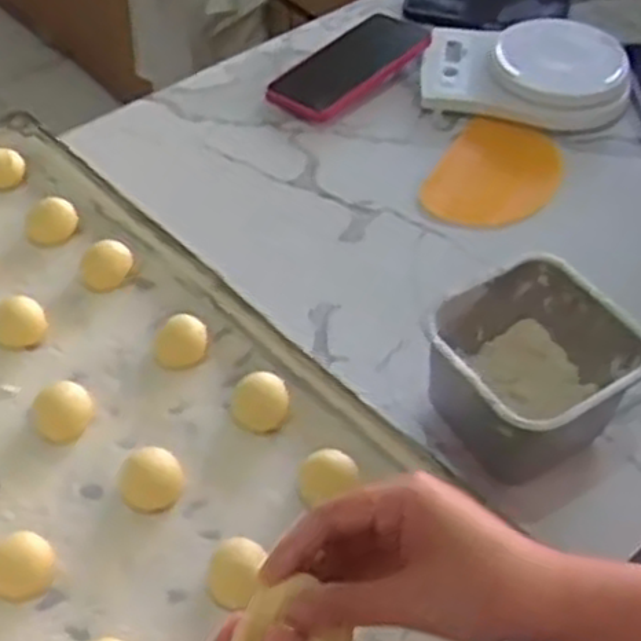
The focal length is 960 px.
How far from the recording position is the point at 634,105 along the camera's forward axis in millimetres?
846

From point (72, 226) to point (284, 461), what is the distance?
0.927 feet

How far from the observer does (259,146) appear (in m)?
0.855

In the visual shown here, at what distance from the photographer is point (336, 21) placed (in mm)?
981

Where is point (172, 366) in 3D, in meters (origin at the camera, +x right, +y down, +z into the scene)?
(-0.108, 0.034, 0.698)

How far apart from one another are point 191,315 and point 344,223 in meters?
0.165

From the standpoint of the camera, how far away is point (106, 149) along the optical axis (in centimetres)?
83.6

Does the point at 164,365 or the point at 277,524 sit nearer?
the point at 277,524

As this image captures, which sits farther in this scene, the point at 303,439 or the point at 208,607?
the point at 303,439

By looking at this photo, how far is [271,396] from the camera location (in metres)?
0.665

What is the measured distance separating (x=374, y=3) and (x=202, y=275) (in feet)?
1.367

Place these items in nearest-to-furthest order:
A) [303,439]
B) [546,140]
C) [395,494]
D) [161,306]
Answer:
[395,494] < [303,439] < [161,306] < [546,140]

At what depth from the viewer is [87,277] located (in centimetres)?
74.5

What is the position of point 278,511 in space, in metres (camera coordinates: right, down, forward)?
(-0.027, 0.124, 0.630)

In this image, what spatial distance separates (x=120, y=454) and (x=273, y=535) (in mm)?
121

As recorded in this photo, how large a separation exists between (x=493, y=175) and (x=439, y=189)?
0.051 meters

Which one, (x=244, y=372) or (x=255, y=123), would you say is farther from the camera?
(x=255, y=123)

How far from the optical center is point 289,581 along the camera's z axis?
44.1cm

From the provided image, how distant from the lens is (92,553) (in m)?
0.607

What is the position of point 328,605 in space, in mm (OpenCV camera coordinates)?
(3, 125, 427)

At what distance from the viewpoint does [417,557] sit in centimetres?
42.1

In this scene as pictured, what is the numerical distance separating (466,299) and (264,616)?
10.75 inches

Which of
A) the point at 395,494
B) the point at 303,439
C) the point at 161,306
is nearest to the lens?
the point at 395,494
